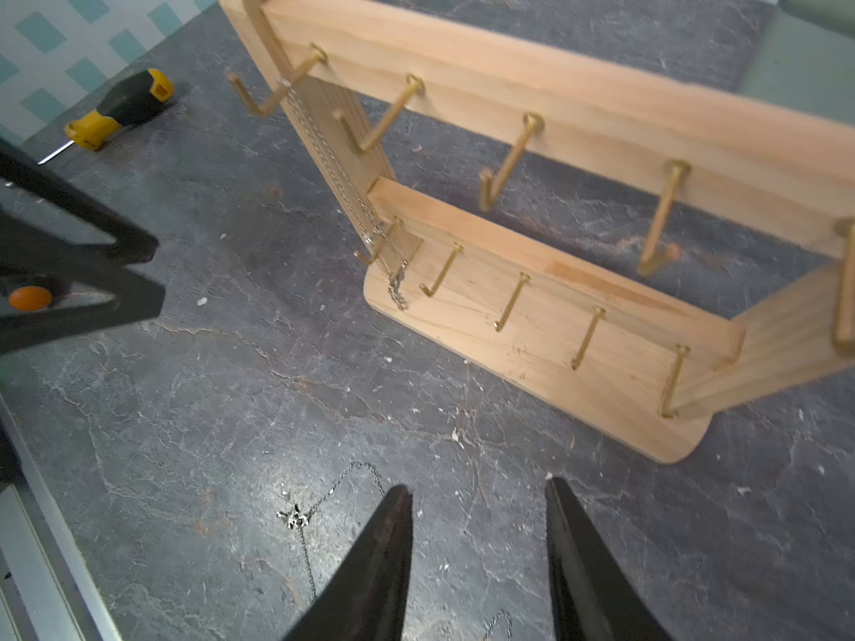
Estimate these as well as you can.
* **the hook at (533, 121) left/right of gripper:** Right
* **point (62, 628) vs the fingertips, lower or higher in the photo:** Lower
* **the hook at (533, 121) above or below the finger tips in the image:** Above
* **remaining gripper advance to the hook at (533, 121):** 51 mm
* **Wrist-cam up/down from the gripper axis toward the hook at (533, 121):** Up
